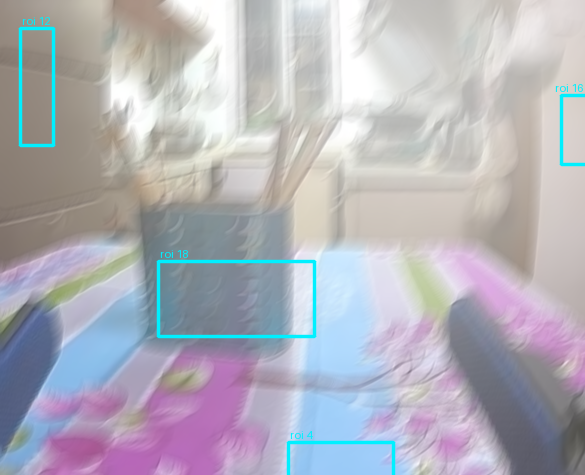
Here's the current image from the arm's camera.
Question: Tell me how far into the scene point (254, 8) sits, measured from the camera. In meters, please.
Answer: 3.467

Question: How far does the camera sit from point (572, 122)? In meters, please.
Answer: 1.342

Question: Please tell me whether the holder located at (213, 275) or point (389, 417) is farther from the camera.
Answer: holder located at (213, 275)

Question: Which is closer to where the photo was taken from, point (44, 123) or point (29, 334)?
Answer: point (29, 334)

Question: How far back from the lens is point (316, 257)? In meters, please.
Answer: 0.803

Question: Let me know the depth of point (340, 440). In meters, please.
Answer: 0.310

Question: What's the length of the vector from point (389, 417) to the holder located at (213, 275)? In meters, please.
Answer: 0.198

